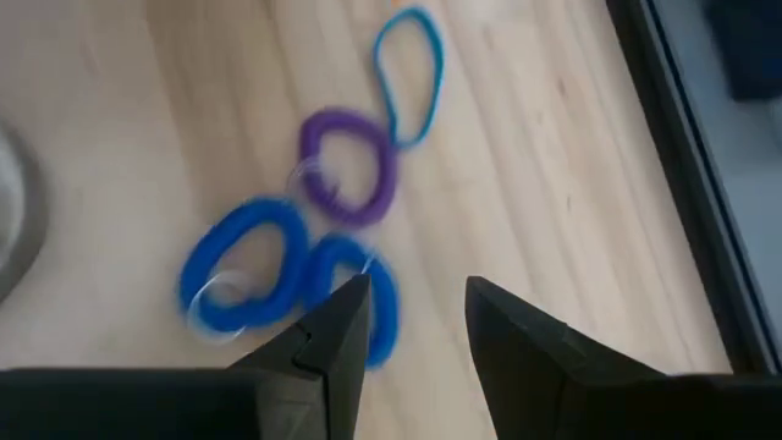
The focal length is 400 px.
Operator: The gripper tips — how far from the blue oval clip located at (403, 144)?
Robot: 10.3 cm.
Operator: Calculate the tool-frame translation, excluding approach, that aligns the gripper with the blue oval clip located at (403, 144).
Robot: Left 0.3 cm; up 2.3 cm.
